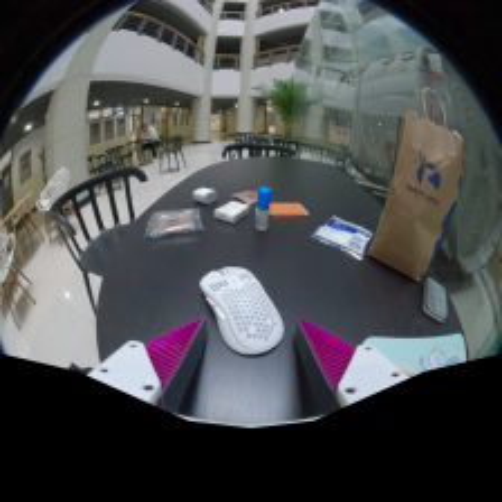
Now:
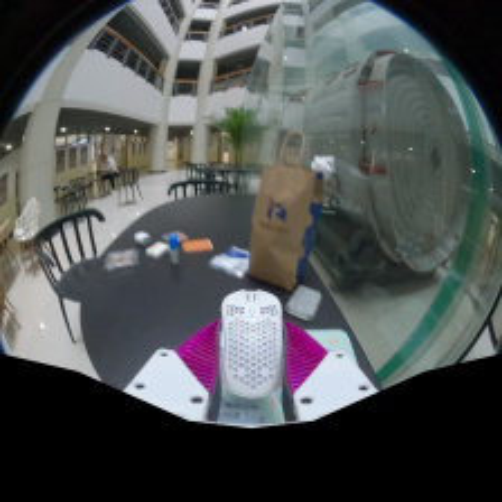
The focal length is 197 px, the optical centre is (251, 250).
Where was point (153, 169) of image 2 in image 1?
[197, 139]
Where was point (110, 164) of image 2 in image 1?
[151, 133]
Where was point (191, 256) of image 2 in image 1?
[282, 222]
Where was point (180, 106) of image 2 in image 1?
[223, 79]
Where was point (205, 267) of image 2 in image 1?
[307, 239]
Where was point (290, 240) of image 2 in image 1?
[436, 216]
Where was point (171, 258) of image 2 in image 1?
[257, 221]
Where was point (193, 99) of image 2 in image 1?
[237, 73]
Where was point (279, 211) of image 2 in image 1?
[432, 175]
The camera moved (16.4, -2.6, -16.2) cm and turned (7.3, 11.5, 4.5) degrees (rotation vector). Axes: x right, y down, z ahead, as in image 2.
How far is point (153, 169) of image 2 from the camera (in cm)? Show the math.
In image 1: (197, 139)
Lens distortion: too large to triangulate
Depth by eye ≈ 689.9 cm
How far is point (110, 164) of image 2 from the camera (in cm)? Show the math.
In image 1: (151, 133)
Lens distortion: too large to triangulate
Depth by eye ≈ 393.4 cm
